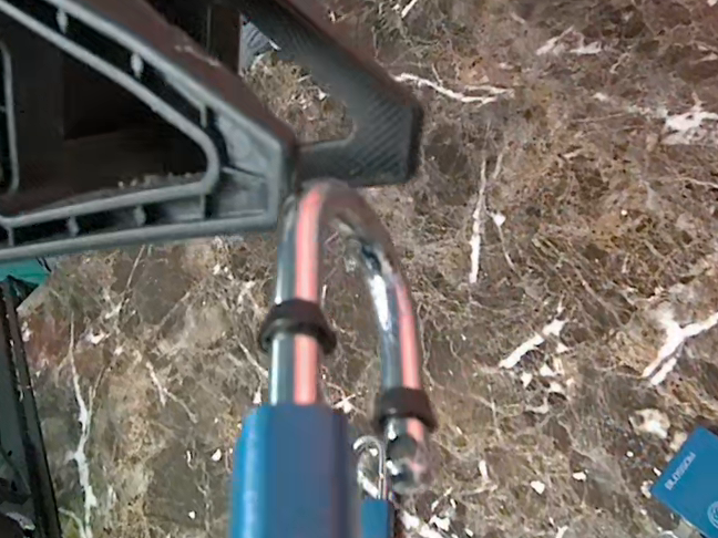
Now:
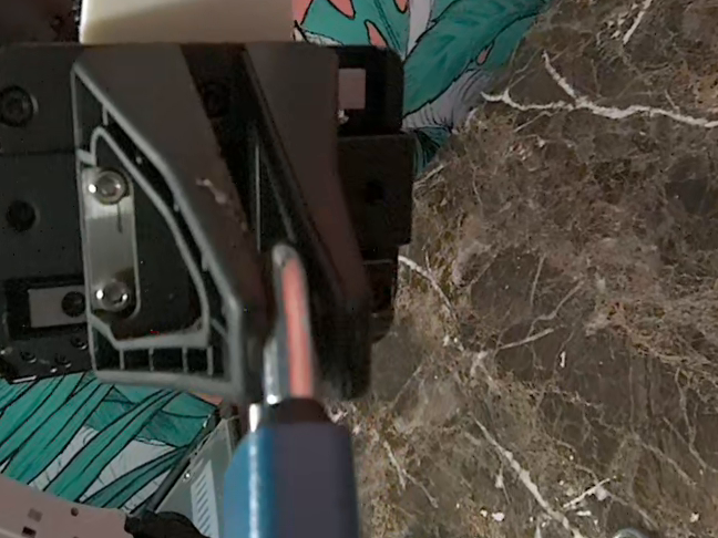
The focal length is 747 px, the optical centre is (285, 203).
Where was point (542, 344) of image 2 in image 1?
hidden
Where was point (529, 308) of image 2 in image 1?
hidden
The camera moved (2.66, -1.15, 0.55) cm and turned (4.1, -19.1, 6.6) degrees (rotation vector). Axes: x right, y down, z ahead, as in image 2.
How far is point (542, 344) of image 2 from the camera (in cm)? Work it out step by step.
Match in image 1: hidden, so can't triangulate
Estimated depth ≈ 47.9 cm
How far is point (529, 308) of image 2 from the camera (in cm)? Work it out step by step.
Match in image 1: hidden, so can't triangulate
Estimated depth ≈ 50.6 cm
